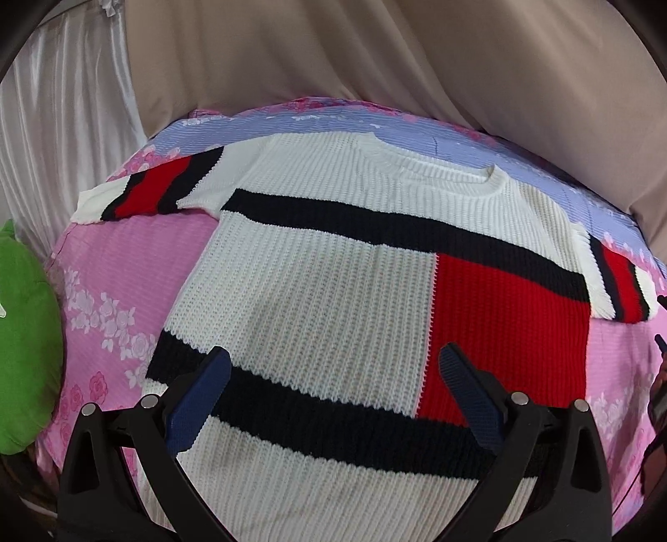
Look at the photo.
camera to the flat knit sweater at (333, 271) distance pls
Roughly is fine. Spell it out.
Answer: twenty-three centimetres
the pink flowered bedsheet at (124, 259) further than 16 centimetres from cam
(yes/no)
Answer: yes
What distance is there between the flat knit sweater at (333, 271) and the pink flowered bedsheet at (124, 259)? Roughly is fine. Spell it out.
Answer: twenty-six centimetres
